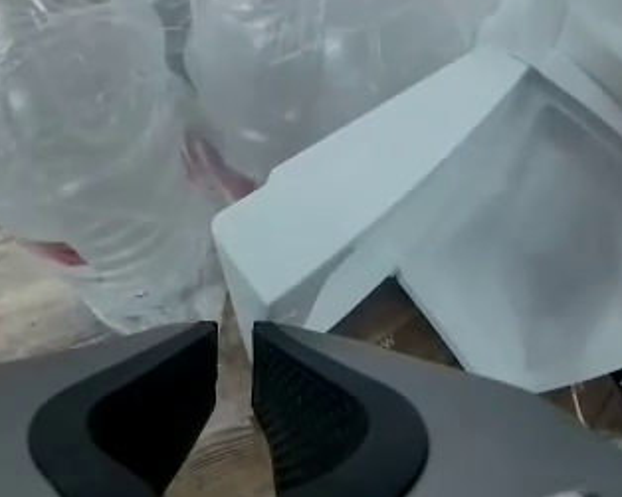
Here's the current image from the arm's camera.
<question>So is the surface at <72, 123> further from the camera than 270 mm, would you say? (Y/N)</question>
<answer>N</answer>
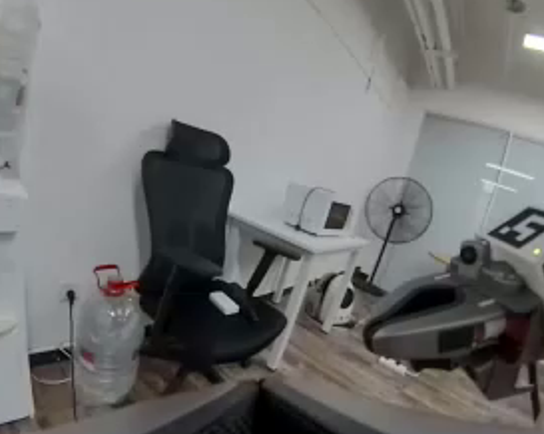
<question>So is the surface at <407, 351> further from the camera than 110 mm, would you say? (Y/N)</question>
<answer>Y</answer>
